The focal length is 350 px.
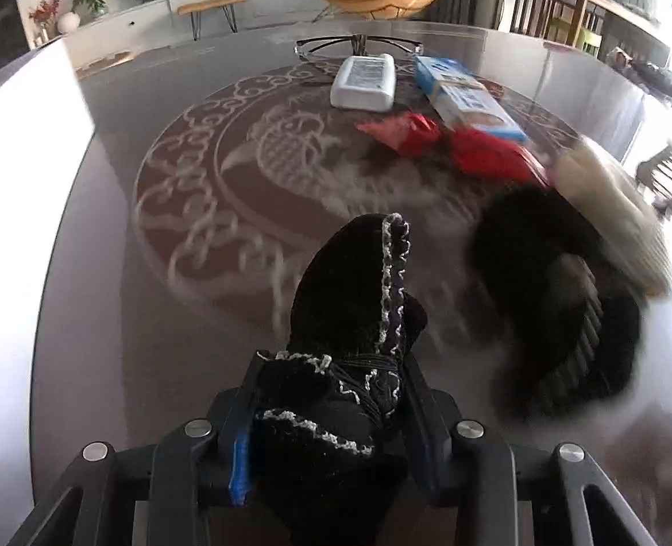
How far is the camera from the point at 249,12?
2052 millimetres

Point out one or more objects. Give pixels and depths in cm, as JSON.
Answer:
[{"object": "dark round table", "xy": [109, 277], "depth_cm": 16.2}, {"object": "white flat bottle", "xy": [365, 81], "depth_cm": 26.2}, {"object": "cream knitted glove", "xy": [621, 213], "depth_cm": 13.4}, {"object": "blue box", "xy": [466, 99], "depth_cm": 23.4}]

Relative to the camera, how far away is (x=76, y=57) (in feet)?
5.869

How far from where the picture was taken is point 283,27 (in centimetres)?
44.5

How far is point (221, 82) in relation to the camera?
307 millimetres

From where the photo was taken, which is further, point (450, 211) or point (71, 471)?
point (450, 211)

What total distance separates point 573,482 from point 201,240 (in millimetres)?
184

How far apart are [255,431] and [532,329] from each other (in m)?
0.111

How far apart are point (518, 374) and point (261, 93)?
0.293 m

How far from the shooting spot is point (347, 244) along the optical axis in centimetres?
11.8

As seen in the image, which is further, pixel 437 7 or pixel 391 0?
pixel 437 7

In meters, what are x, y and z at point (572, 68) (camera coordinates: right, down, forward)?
(0.414, -0.356, 0.437)

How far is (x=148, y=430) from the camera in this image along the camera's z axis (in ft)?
0.380

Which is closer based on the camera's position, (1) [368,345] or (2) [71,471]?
(2) [71,471]

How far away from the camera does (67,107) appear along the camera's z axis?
0.666 ft

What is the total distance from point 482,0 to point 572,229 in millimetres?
2705

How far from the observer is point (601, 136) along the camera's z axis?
0.280 m

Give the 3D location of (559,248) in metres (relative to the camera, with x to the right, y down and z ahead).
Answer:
(0.092, -0.010, 0.126)
